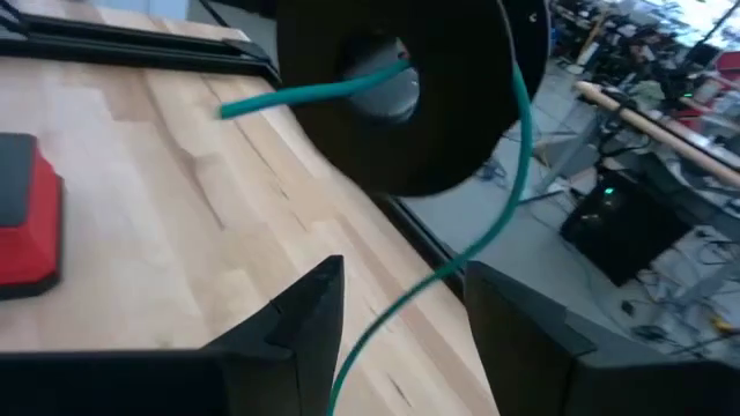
[request] What's the vertical misalignment between the gripper heading and the dark round spool, seen in the wrist cam?
[A] down 3 cm
[B] up 3 cm
[reply] B
[request] Let me know the depth of the dark round spool.
[A] 3 cm
[B] 6 cm
[C] 10 cm
[reply] C
